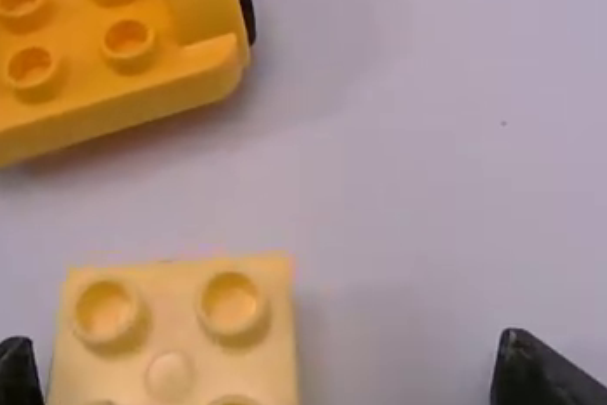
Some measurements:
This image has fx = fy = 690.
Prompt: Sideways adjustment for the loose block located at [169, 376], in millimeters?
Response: left: 12 mm

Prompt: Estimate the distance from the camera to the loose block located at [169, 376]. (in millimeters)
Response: 83 mm

